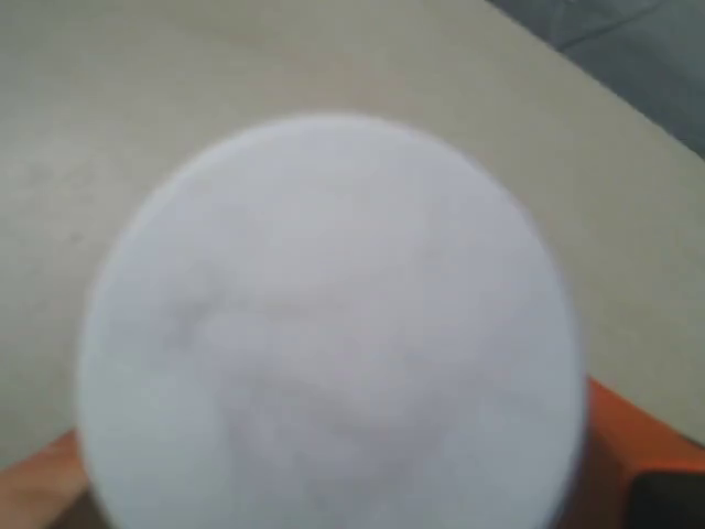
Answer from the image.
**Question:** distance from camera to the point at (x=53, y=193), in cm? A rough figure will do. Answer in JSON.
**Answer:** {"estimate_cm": 40}

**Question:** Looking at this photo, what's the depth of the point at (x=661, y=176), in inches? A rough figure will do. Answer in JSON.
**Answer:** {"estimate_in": 17}

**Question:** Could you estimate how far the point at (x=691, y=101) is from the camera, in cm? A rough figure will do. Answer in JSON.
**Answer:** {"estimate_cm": 52}

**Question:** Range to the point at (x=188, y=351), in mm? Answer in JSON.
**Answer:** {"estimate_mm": 74}

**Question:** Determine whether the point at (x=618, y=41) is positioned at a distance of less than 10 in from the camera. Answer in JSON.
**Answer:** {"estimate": false}

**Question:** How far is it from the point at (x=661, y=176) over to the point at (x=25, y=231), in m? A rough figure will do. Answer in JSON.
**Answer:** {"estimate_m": 0.49}

